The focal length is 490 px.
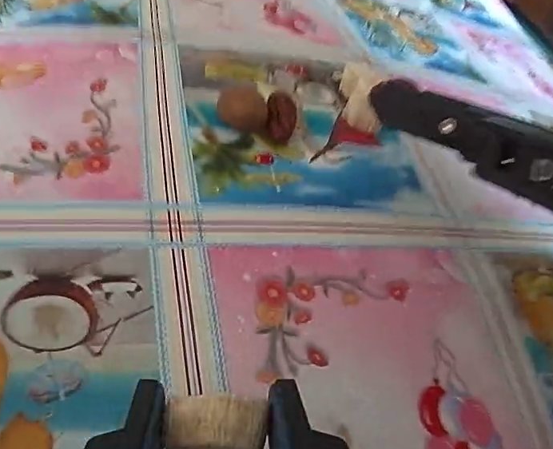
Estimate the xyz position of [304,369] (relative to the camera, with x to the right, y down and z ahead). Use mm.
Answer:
(10, 48, 160)

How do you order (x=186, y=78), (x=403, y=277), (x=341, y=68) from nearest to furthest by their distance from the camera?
(x=403, y=277) < (x=186, y=78) < (x=341, y=68)

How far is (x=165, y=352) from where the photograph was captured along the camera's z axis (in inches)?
5.89

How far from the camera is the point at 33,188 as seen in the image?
0.18 metres

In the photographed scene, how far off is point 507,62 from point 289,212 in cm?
35.4

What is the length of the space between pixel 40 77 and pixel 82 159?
67mm

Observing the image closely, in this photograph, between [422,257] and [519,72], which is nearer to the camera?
[422,257]

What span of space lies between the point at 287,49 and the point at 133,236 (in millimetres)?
179

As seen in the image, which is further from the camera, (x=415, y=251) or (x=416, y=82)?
(x=416, y=82)

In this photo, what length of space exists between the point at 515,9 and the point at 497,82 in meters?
0.31

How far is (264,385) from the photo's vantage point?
152mm

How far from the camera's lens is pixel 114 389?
13.6 cm

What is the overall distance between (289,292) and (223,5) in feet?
0.76

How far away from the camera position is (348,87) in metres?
0.27

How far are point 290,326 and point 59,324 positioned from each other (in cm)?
7.9

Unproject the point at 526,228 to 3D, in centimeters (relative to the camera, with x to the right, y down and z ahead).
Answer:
(14.4, -0.1, 25.7)

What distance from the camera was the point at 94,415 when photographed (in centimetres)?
12.9

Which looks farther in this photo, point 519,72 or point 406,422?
point 519,72

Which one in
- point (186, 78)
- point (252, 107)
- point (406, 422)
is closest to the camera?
point (406, 422)

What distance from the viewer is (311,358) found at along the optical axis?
16.4 cm

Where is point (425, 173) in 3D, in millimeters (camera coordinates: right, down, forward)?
(80, -28, 256)

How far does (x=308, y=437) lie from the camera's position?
92 mm

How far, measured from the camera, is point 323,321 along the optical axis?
17.5cm
